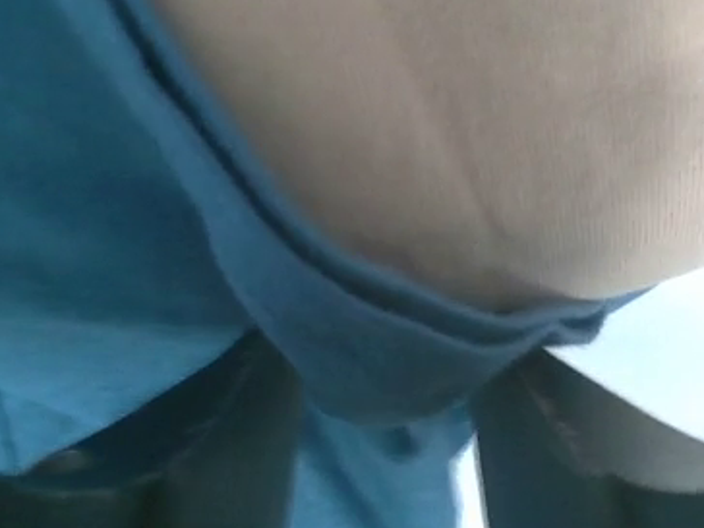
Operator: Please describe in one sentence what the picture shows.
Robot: The picture shows a close-up view of blue fabric with a folded edge between two dark gripper fingers, with tan ribbed fabric above it and a pale surface visible at the right.
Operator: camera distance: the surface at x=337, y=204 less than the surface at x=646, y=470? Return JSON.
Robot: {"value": false}
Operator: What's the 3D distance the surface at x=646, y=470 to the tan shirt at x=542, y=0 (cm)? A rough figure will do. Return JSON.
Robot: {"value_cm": 6}
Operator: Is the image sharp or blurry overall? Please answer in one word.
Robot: Blurry
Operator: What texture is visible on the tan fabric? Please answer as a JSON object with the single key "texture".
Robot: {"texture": "fine ribbed lines"}
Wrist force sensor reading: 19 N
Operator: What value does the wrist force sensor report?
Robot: 19 N
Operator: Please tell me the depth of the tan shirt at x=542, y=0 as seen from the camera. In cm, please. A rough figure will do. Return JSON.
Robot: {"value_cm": 9}
